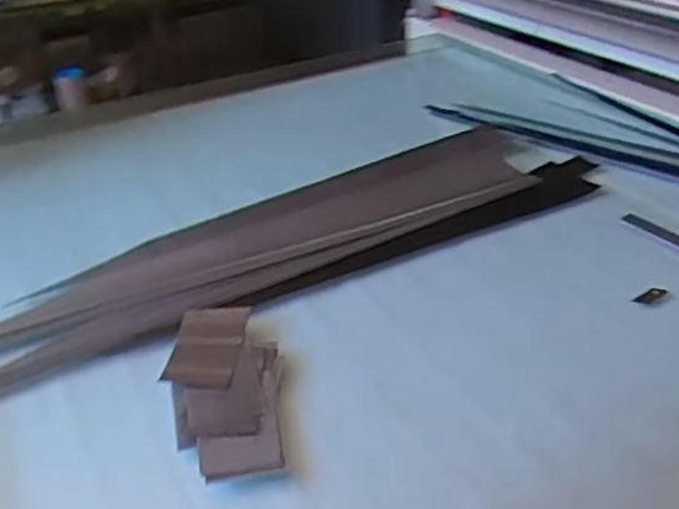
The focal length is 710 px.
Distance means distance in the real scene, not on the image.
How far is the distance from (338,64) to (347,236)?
874 mm

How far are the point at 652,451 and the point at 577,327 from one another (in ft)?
0.59

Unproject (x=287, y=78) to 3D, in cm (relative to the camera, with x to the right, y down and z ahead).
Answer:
(-12.2, -41.2, 167.0)

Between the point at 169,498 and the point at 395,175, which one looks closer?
the point at 169,498

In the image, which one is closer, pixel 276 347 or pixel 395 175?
pixel 276 347

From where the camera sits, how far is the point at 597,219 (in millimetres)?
1010

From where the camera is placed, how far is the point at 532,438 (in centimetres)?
67.0

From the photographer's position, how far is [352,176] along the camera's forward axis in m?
1.13

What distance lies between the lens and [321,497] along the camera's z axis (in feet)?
2.01

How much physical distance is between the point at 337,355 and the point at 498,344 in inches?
6.95

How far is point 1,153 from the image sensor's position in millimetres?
1521

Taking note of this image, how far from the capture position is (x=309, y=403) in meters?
0.70

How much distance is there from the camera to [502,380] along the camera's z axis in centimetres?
73.7

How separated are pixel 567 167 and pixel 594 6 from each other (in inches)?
20.74

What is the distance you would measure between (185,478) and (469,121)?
99.2 centimetres

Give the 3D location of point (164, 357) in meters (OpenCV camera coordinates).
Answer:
(-0.184, 0.108, 0.751)

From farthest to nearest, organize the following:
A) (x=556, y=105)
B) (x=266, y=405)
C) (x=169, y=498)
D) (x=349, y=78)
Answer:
(x=349, y=78), (x=556, y=105), (x=266, y=405), (x=169, y=498)

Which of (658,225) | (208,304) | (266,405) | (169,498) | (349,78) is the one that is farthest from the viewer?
(349,78)

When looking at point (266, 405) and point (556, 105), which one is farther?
point (556, 105)

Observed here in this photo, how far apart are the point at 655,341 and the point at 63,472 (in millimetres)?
623

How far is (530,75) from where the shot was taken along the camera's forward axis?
5.281 ft

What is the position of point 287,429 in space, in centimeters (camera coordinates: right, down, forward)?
(-4.9, 16.4, 66.9)

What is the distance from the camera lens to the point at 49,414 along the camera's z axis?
714 millimetres
